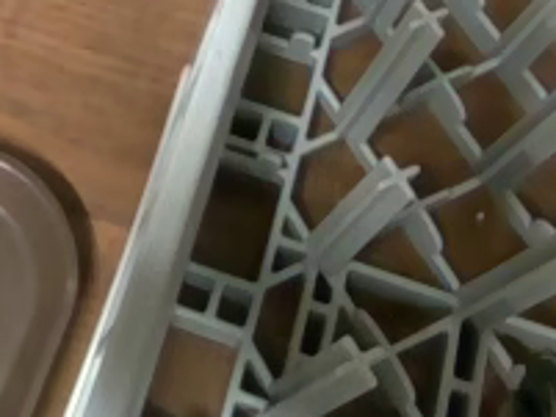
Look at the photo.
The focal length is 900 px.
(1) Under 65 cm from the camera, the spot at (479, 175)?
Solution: Yes
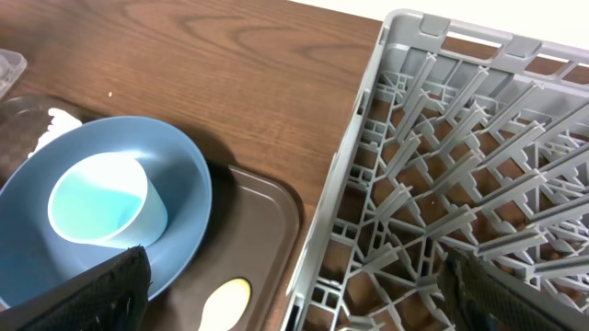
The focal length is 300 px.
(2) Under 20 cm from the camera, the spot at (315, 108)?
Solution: No
